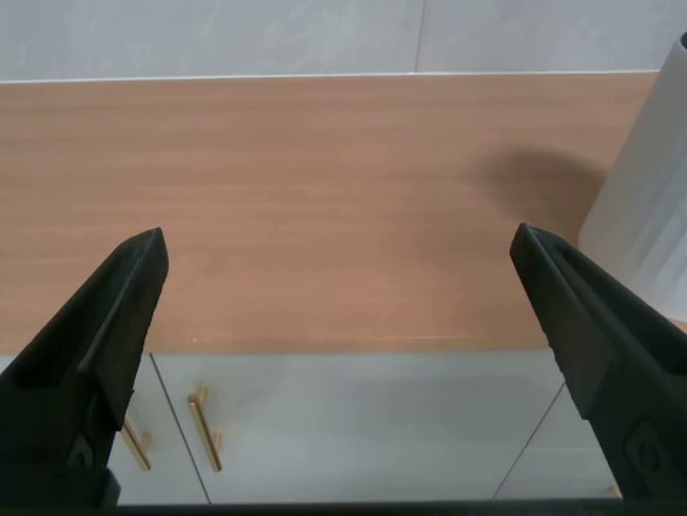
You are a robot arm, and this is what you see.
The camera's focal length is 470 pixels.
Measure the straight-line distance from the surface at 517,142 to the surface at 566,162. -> 70 mm
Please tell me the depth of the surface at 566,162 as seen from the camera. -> 611 mm
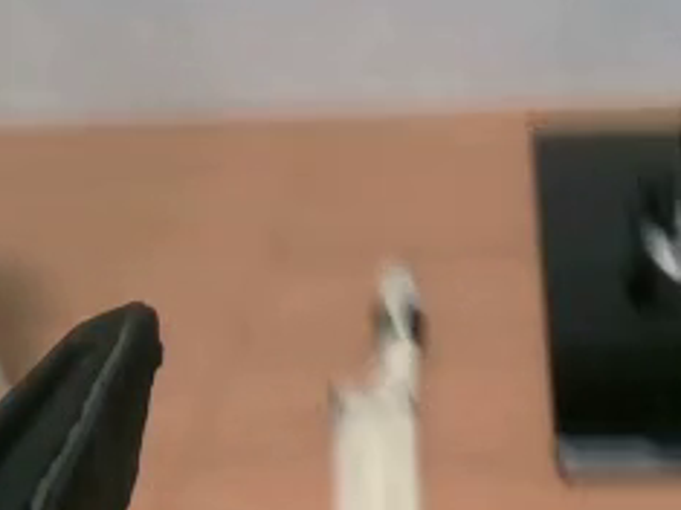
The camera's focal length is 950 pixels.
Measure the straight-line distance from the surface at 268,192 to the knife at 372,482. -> 343 mm
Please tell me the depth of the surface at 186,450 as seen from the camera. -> 514 mm
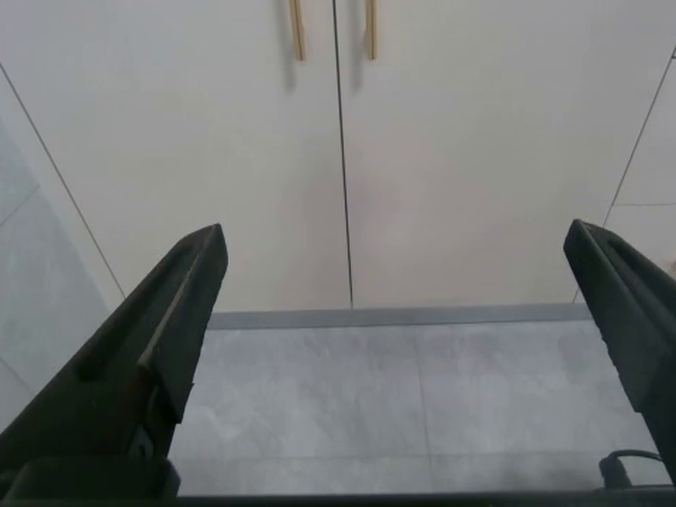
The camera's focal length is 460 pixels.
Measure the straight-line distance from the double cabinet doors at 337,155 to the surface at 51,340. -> 478 mm
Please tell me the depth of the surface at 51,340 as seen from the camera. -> 662 mm
